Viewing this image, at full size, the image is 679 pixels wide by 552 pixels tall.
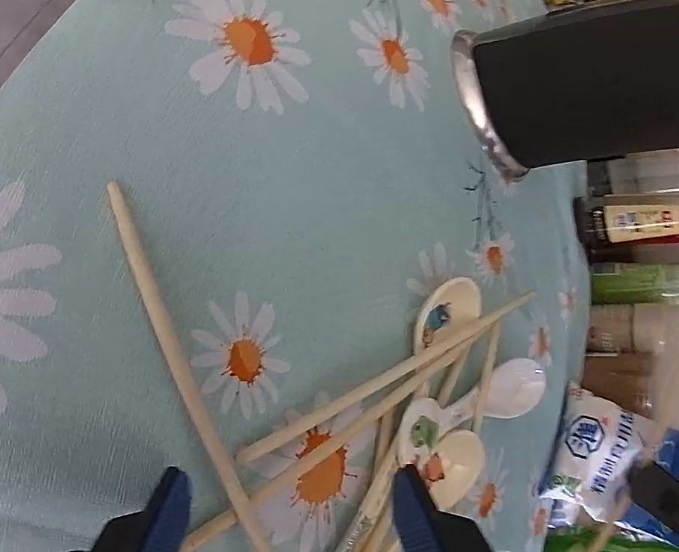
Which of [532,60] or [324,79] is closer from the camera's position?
[324,79]

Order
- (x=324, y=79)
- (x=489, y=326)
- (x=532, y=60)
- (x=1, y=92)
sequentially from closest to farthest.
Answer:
(x=1, y=92), (x=324, y=79), (x=489, y=326), (x=532, y=60)

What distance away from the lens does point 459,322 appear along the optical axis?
0.22 m

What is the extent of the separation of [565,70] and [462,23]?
0.337ft

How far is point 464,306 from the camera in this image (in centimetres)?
21.3

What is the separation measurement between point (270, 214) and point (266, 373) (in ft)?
0.17

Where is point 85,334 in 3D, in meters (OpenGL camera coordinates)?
(-0.064, -0.013, -0.103)

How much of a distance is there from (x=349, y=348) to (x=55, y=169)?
0.12 m

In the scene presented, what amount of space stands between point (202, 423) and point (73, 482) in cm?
4.0

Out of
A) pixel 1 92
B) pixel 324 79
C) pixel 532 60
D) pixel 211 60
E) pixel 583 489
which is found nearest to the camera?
pixel 1 92

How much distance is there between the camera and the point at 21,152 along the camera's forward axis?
95 mm

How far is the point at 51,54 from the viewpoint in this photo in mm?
101

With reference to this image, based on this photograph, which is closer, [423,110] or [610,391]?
[423,110]

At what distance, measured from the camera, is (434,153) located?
0.782ft

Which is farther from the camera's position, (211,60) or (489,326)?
(489,326)

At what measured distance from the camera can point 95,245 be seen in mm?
108

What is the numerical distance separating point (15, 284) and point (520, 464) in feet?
1.05

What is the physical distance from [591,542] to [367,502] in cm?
32.4

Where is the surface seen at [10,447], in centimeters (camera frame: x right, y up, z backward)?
(-7.8, -3.8, -8.4)

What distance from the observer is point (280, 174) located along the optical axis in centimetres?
15.8

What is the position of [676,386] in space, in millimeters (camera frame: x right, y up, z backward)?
(364, -96, -387)

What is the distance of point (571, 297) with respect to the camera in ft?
1.34

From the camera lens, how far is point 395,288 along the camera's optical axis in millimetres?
198
